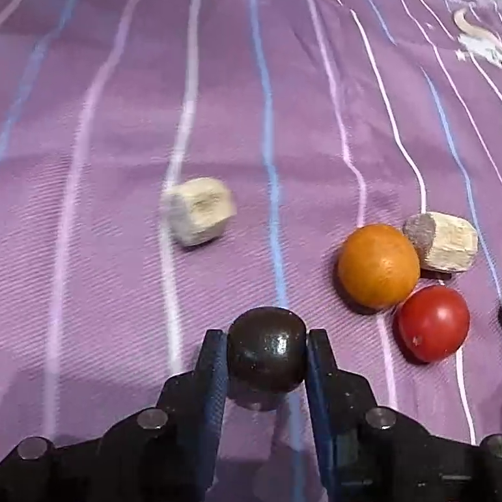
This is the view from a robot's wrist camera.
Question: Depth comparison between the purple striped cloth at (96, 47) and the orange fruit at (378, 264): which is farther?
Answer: the purple striped cloth

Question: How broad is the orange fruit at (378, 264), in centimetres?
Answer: roughly 3.3 centimetres

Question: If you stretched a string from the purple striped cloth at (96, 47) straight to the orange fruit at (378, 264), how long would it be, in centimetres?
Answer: roughly 18.8 centimetres

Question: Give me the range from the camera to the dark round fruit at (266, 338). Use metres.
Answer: roughly 0.113 metres

